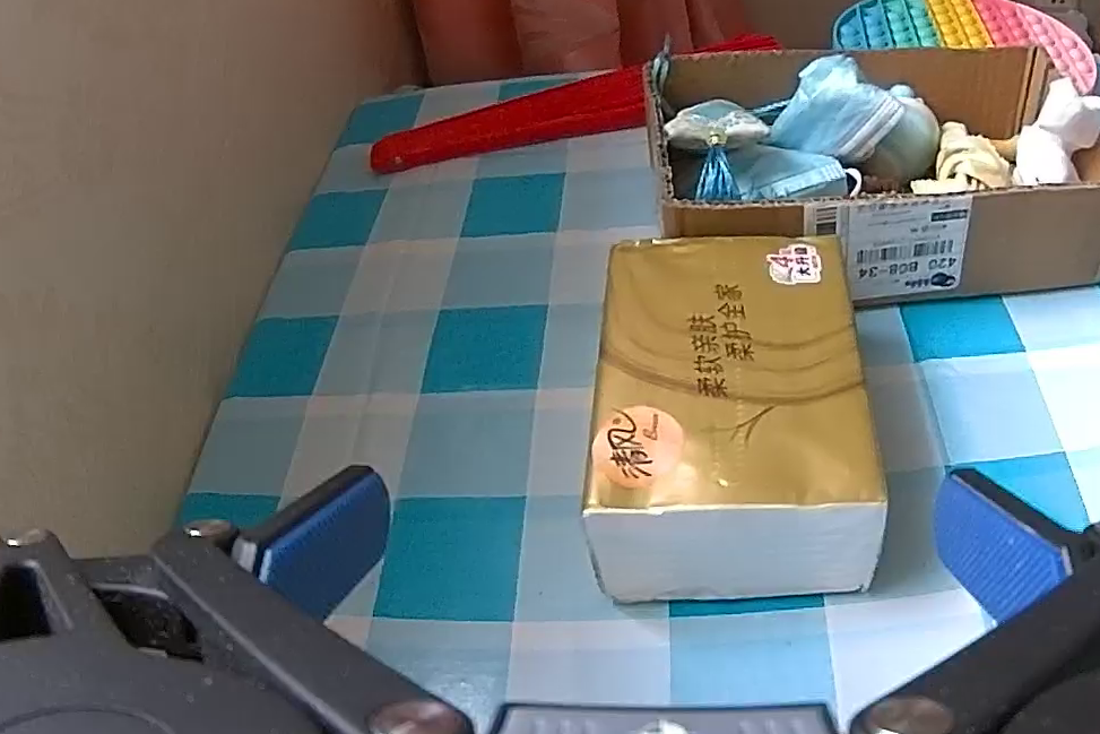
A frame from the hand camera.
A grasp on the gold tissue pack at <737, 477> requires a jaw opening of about 90 mm.
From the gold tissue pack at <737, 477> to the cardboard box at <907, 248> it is 156 mm.
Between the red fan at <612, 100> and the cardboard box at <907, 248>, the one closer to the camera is the cardboard box.
